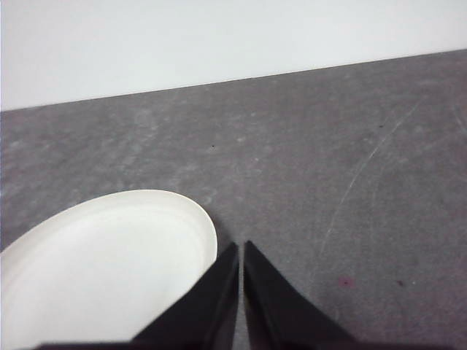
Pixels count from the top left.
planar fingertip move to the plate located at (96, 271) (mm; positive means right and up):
[-127, -115]
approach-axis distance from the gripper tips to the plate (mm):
138
